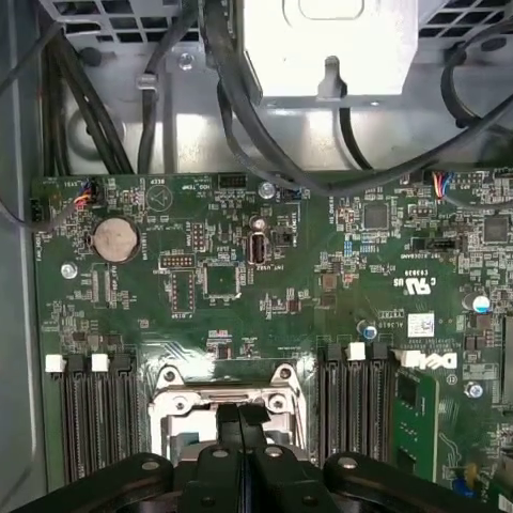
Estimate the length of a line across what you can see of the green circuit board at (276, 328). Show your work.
True size ≈ 22.5 cm
Edge pixels: (39, 326), (502, 331)
Size in pixels = √((502 - 39)² + (331 - 326)²) = 463 px
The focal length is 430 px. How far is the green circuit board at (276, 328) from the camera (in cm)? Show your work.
Distance = focal length · true size / size in pixels = 430 · 22.5 / 463 = 20.9 cm
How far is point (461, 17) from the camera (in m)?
0.182
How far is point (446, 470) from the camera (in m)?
0.210
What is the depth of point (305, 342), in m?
0.205
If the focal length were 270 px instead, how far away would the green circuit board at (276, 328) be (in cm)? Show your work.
Distance = focal length · true size / size in pixels = 270 · 22.5 / 463 = 13.1 cm
